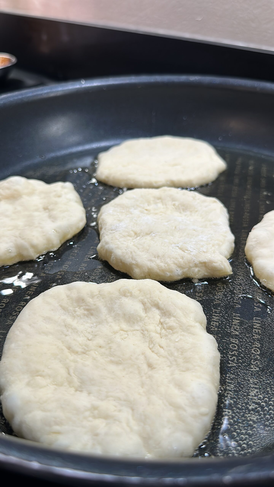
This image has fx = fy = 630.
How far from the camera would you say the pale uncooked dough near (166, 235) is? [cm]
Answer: Approx. 37.2 cm.
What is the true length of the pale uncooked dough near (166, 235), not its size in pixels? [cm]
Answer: Approx. 8.0 cm.
